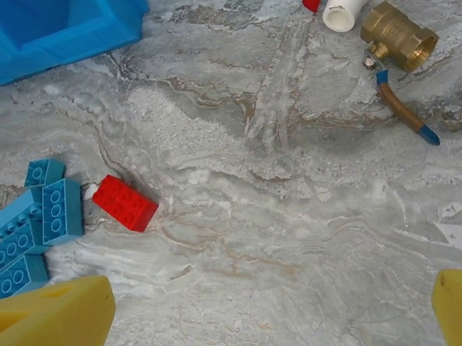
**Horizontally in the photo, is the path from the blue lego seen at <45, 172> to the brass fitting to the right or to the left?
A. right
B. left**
A

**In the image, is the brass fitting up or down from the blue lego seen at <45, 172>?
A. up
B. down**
A

